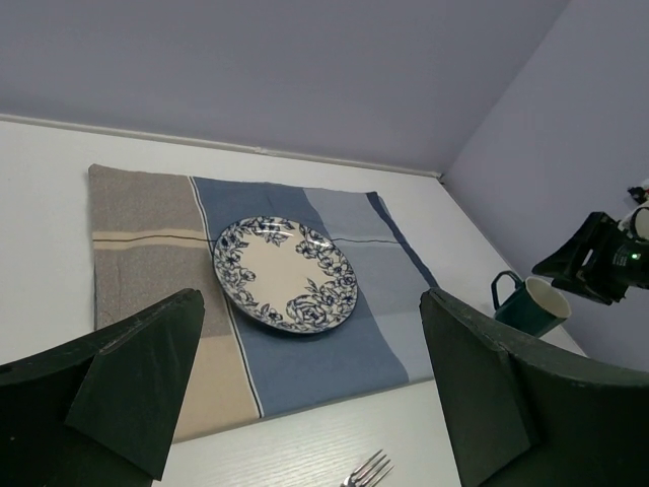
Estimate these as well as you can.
Question: How far in front of the tool tip does the blue floral-patterned plate at (280, 271) sit along the tool axis, ignoring sideways offset?
Answer: 256 mm

Question: Robot, is the silver metal fork at (370, 472) under 700 mm from your finger tips? Reply YES or NO.
Answer: YES

Question: In this wrist-cam shot, is the blue floral-patterned plate at (280, 271) on the left or the right side of the fingers?
Answer: left

